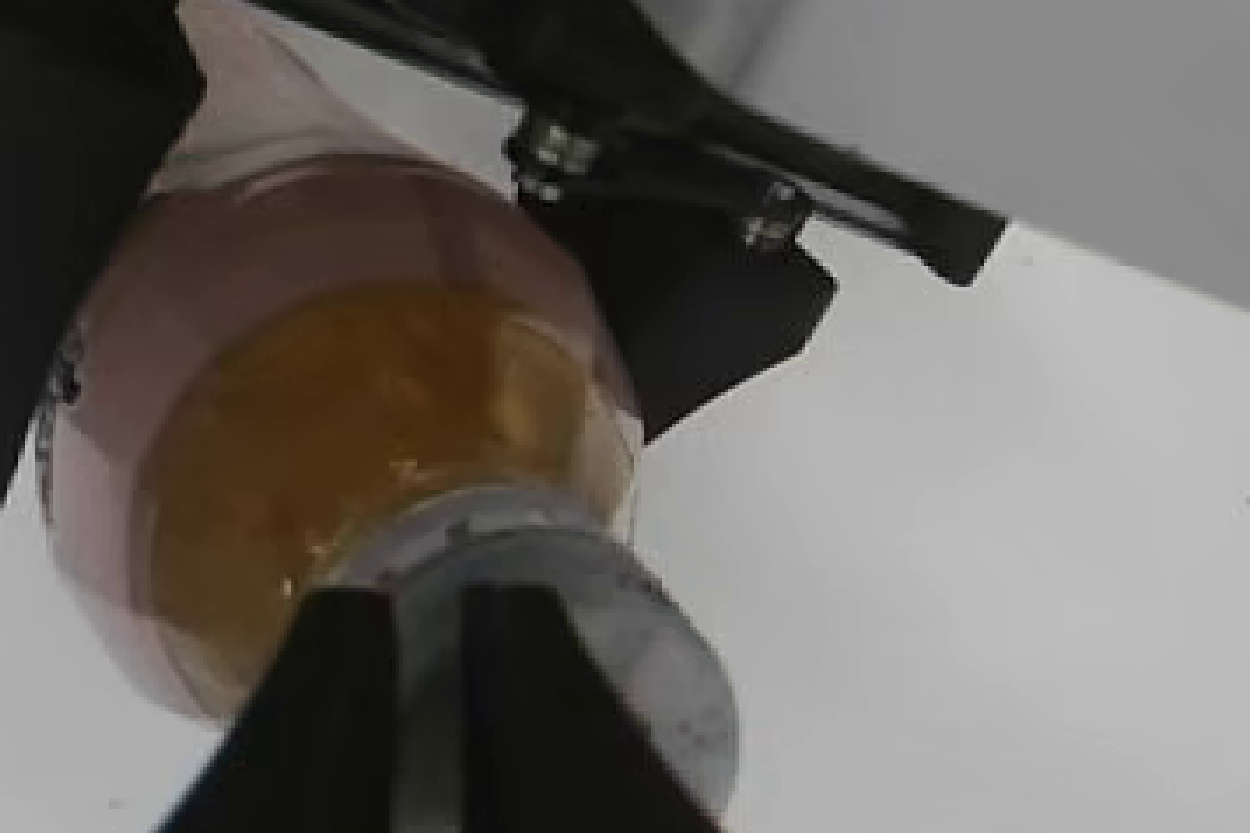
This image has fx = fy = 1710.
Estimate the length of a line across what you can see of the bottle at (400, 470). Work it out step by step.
Actual size: about 5.6 cm
Opposite edges: (207, 716), (569, 257)
Size in the image = sqrt((569 - 207)^2 + (716 - 257)^2) = 585 px
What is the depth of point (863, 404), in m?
0.376
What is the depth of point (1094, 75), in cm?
11.1
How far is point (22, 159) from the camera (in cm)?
16.2
